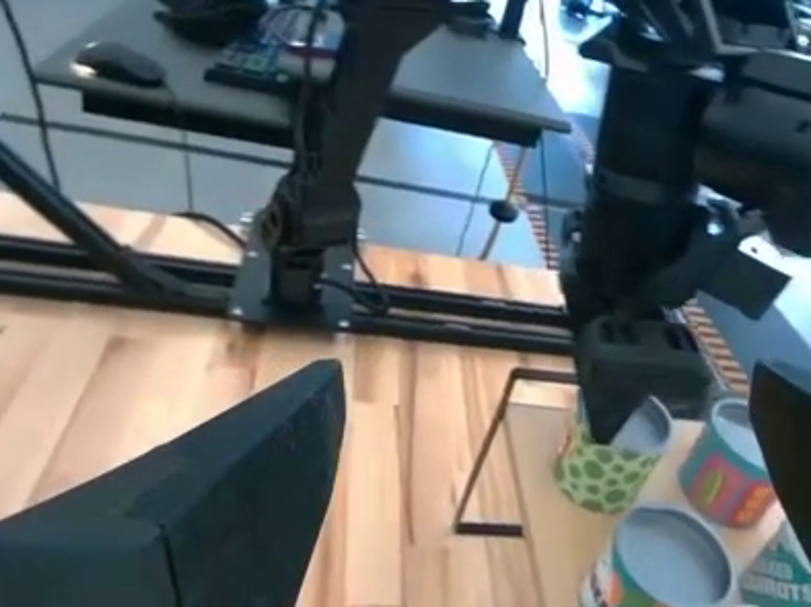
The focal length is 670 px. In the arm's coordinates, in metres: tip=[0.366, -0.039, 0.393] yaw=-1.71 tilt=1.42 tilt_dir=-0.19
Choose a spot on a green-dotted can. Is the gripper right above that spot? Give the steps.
Green-dotted can: at (604, 472)
Going straight down, the gripper lands: below the picture
Error right in the picture ≈ 0.116 m
Error up in the picture ≈ 0.208 m
Picture right, in the arm's axes = (cos(yaw), sin(yaw)) = (cos(-1.71), sin(-1.71)) = (-0.139, -0.990)
Picture up, in the arm's axes = (-sin(yaw), cos(yaw)) = (0.990, -0.139)
Move = error right × picture right + error up × picture up = 0.116 × (-0.139, -0.990) + 0.208 × (0.990, -0.139) = (0.190, -0.144) m
Target = tip + move = (0.366, -0.039) + (0.190, -0.144) = (0.556, -0.183) m
Length of the move = √(0.190² + (-0.144)²) = 0.238 m
Lined up (within 0.02 m)? 0.238 ≥ 0.02, so no
